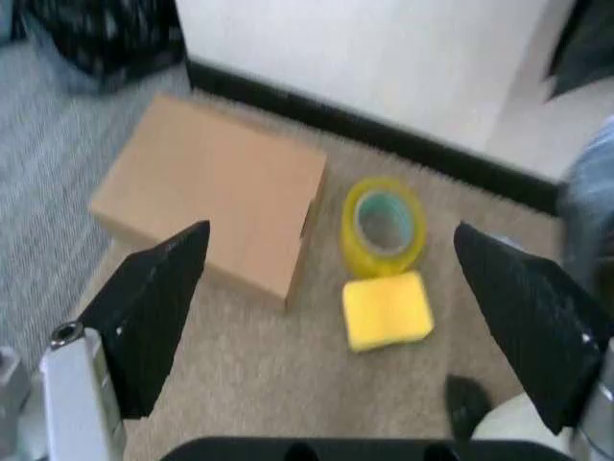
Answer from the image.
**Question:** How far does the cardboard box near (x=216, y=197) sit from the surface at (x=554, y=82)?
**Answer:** Approximately 403 mm.

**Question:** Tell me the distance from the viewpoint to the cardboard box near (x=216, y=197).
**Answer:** Approximately 432 mm.

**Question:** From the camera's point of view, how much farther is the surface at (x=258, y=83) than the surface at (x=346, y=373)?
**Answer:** Approximately 136 mm.

